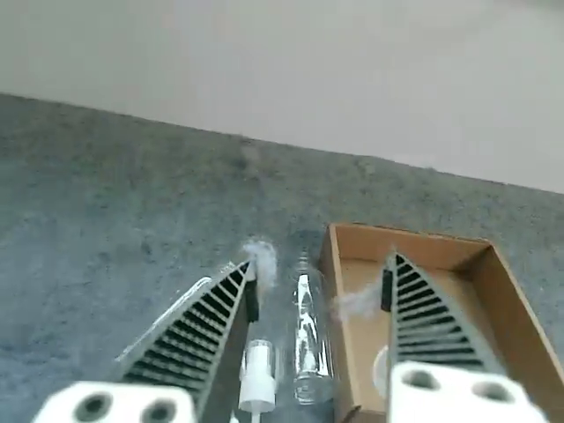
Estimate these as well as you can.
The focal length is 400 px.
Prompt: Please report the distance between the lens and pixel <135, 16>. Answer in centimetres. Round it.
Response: 39 cm

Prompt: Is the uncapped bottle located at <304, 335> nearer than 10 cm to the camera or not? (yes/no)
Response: no

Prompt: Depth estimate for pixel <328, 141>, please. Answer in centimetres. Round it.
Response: 48 cm

